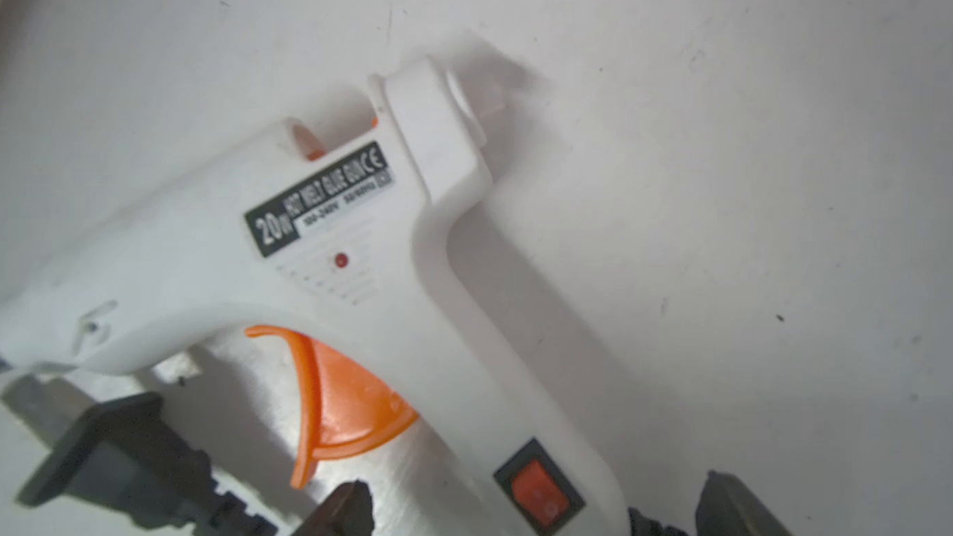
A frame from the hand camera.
1. In image coordinates where y increases downward, which object has the bigger y value: the barrel label located at column 317, row 201 or the red rocker switch located at column 541, row 490?
the red rocker switch
2. To find the orange trigger located at column 345, row 401 in the image after spotting the red rocker switch located at column 541, row 490, should I look left or right?
left
3. If the barrel label located at column 317, row 201 were pushed directly away from the red rocker switch located at column 541, row 490, would it move to the left or right in the image?
left
4. Which half of the picture (left or right) would you mask so that the barrel label located at column 317, row 201 disappears?
left
